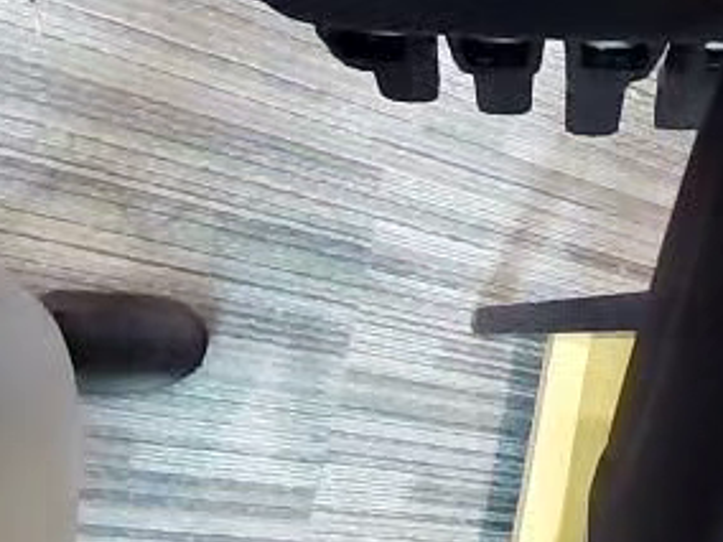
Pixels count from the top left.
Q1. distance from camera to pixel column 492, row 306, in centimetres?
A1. Pixel column 492, row 306 sits about 59.9 centimetres away.

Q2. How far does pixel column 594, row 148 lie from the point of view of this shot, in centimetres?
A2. Close to 64.4 centimetres.

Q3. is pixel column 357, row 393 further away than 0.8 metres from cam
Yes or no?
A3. no

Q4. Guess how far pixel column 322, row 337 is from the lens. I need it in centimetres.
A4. Close to 60.2 centimetres.

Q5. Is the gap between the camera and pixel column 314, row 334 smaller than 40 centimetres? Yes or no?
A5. no

